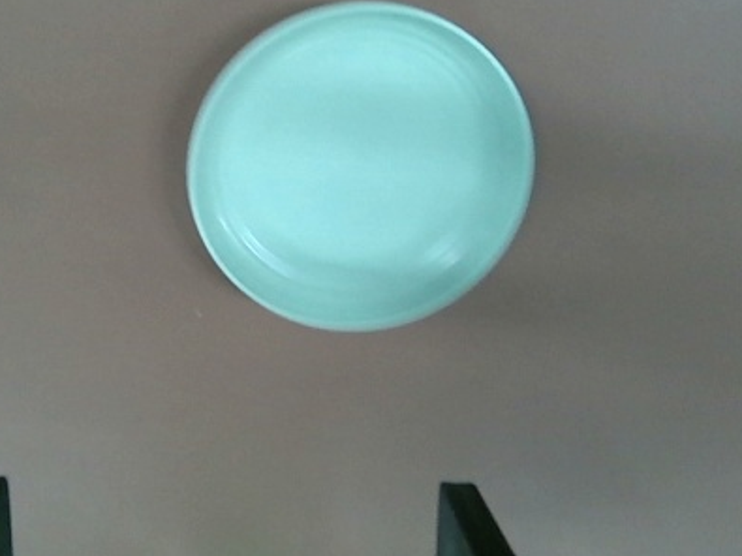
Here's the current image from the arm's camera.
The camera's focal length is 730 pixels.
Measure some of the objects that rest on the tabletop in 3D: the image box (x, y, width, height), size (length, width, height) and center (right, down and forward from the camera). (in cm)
- turquoise plate: [188, 2, 345, 329], [19.4, 19.3, 2.2], [-0.6, -6.2, 43.3] cm

